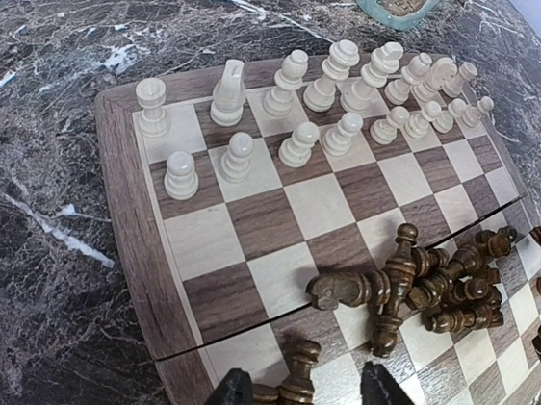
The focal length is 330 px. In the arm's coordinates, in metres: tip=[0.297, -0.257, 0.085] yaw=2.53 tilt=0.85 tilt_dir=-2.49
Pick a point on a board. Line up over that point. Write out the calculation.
Board: pixel (218, 263)
Where the gripper would land: (272, 367)
Gap right in the image ≈ -0.025 m
Gap up in the image ≈ 0.046 m
Image right, in the arm's axes = (cos(yaw), sin(yaw)) = (cos(2.53), sin(2.53)) = (-0.819, 0.574)
Image up, in the arm's axes = (-sin(yaw), cos(yaw)) = (-0.574, -0.819)
Move = gap right * image right + gap up * image up = -0.025 * (-0.819, 0.574) + 0.046 * (-0.574, -0.819) = (-0.006, -0.052) m
Goal = tip + move = (0.297, -0.257) + (-0.006, -0.052) = (0.291, -0.309) m
Length of the move = sqrt((-0.006)^2 + (-0.052)^2) = 0.052 m
Lined up to begin with (within 0.02 m)? 0.052 >= 0.02, so no
